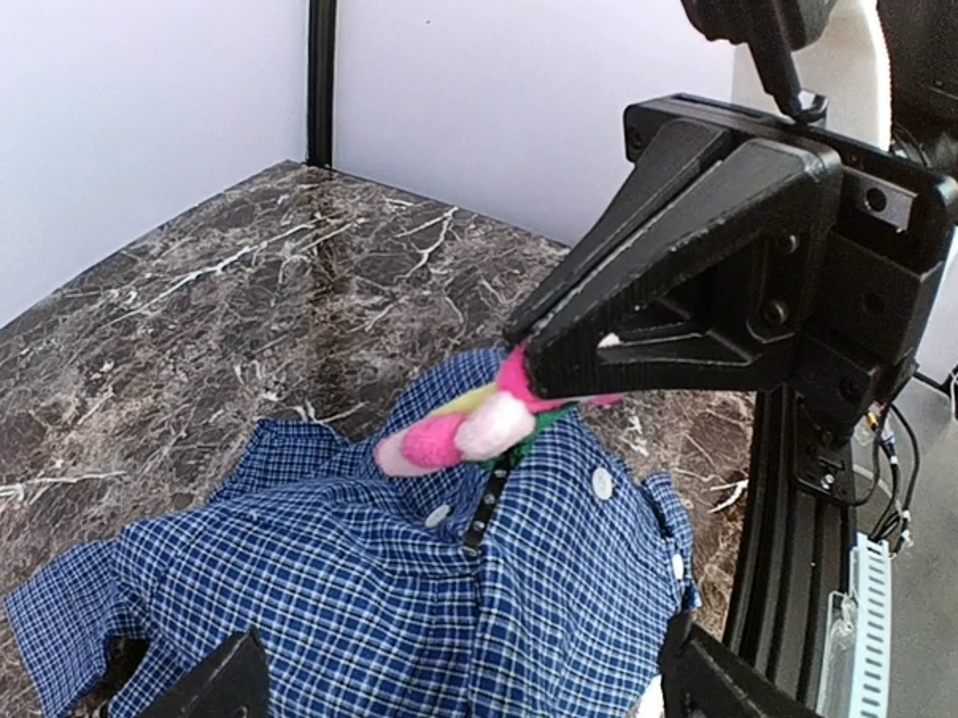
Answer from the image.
How should I move, left or right, to get my gripper in line with the white button at pixel (602, 483)?
right

Is the garment at pixel (415, 650) rightward of where the gripper currently is?
No.

What's the forward offset of the garment at pixel (415, 650) from the fingertips along the tool axis in centimeters? Digits only.
4.6

Would a 8 centimeters advance of the TCP along its approach vector fall short of the white button at pixel (602, 483)?
Yes.

